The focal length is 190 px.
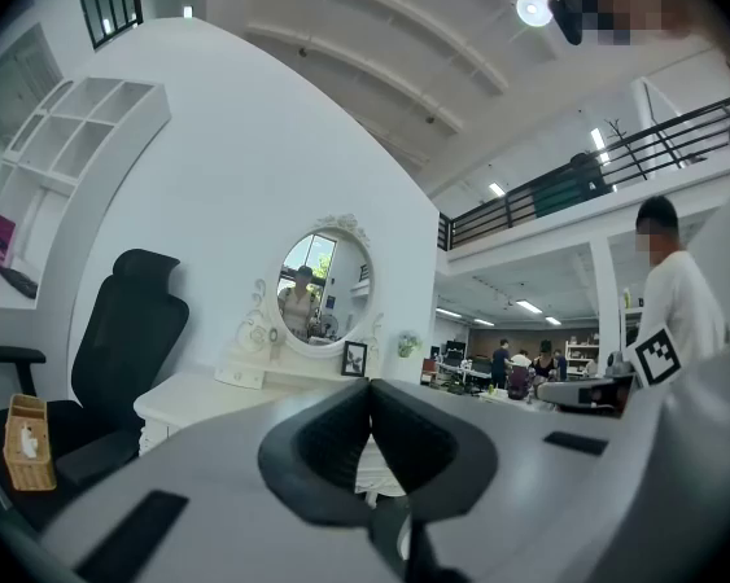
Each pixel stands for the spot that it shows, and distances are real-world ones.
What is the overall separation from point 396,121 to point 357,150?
173.41 inches

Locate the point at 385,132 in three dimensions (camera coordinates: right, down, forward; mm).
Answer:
(537, -4168, 4224)

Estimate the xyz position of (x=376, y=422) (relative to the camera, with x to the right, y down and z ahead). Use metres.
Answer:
(0.006, 0.073, 0.098)

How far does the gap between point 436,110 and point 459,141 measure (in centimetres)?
105.3

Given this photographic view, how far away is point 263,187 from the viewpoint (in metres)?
0.84

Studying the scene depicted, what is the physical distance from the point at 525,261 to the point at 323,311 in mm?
2982

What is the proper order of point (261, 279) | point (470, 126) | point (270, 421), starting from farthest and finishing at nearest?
point (470, 126) → point (261, 279) → point (270, 421)

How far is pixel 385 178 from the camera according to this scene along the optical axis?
1.20 m

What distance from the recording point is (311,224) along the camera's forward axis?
91.8 cm

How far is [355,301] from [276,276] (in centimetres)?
40.7

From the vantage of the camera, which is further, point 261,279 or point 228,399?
point 261,279

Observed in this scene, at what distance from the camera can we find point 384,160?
48.17 inches

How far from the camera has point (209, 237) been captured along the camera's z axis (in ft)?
2.35

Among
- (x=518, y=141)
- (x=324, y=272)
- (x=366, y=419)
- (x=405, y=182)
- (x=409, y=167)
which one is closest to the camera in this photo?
(x=366, y=419)

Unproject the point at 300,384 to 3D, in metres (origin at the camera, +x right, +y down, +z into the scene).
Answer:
(-0.283, 0.408, 0.798)

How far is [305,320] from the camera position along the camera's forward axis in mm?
885

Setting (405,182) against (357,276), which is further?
(405,182)

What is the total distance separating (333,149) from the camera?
1040 millimetres

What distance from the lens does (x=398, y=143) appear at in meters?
4.46

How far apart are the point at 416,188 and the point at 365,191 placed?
49.0cm

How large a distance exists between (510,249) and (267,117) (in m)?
3.23

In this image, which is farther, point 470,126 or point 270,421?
point 470,126

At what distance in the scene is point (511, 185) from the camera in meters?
4.28
